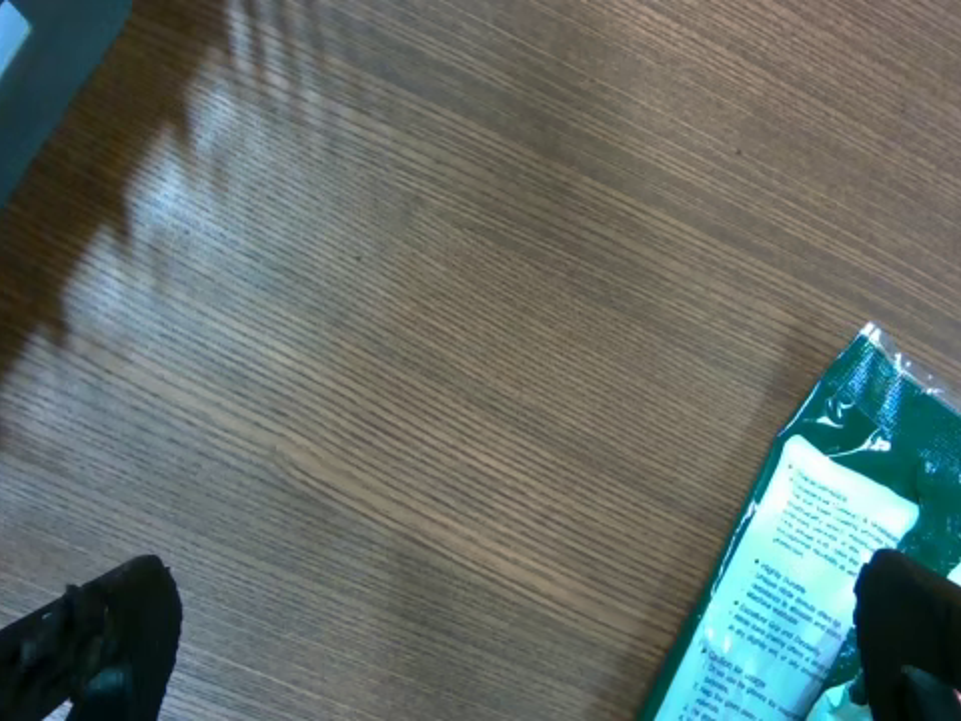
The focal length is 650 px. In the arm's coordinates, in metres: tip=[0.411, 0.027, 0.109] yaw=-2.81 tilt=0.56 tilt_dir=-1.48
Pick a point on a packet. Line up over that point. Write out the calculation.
Packet: pixel (897, 471)
Spot straight below the gripper: (461, 494)
Gap right in the picture ~ 0.154 m
Gap up in the picture ~ 0.007 m
Picture right, in the arm's axes = (cos(yaw), sin(yaw)) = (cos(-2.81), sin(-2.81)) = (-0.946, -0.326)
Picture up, in the arm's axes = (-sin(yaw), cos(yaw)) = (0.326, -0.946)
Move = gap right * picture right + gap up * picture up = 0.154 * (-0.946, -0.326) + 0.007 * (0.326, -0.946) = (-0.143, -0.057) m
Target = tip + move = (0.411, 0.027) + (-0.143, -0.057) = (0.268, -0.030) m
Distance to move = sqrt((-0.143)**2 + (-0.057)**2) = 0.154 m
Lined up before moving (within 0.02 m)? 0.154 >= 0.02, so no
